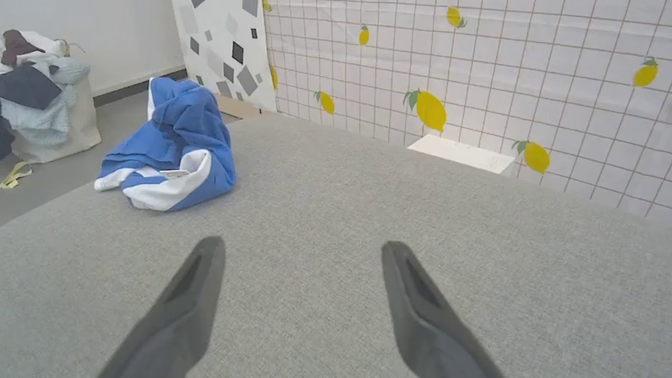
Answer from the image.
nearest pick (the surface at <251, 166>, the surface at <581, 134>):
surface at <251, 166>
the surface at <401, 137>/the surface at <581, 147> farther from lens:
surface at <401, 137>
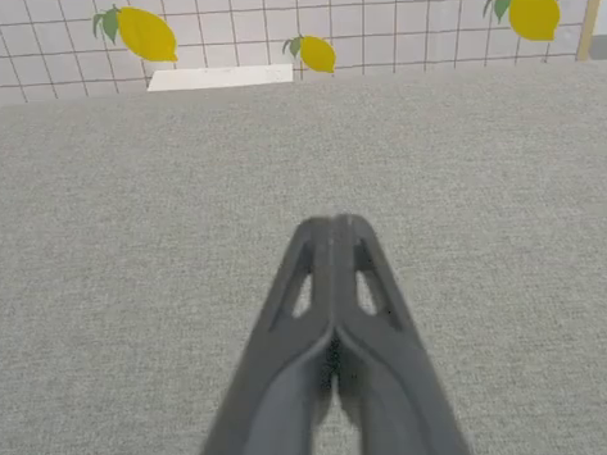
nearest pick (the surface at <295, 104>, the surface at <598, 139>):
surface at <598, 139>
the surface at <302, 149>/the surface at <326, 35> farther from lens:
surface at <326, 35>
